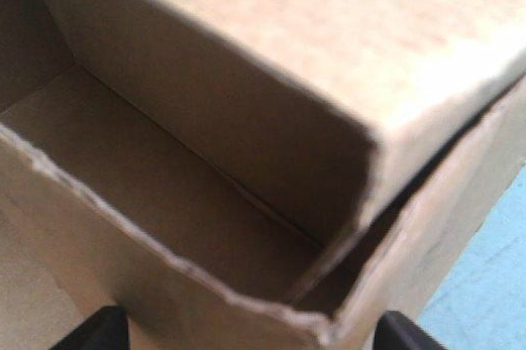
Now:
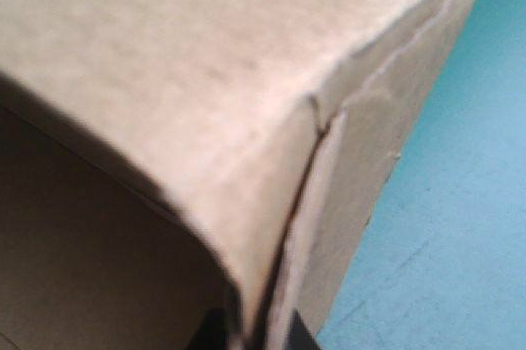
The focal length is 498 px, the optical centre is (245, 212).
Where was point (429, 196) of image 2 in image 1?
[522, 191]
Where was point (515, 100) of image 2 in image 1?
out of view
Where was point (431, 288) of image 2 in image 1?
[519, 286]
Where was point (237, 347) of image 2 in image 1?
moved
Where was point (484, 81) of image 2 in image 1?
out of view
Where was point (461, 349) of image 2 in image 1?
out of view
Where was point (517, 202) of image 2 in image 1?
out of view
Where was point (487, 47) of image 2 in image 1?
out of view
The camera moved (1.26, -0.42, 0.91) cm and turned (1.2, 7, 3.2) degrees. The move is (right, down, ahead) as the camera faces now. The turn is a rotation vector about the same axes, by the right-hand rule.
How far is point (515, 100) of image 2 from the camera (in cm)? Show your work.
Same point in image 1: out of view, so can't triangulate
Depth ≈ 34.7 cm
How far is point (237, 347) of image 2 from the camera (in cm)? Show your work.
Same point in image 1: it moved, so can't triangulate
Depth ≈ 9.7 cm
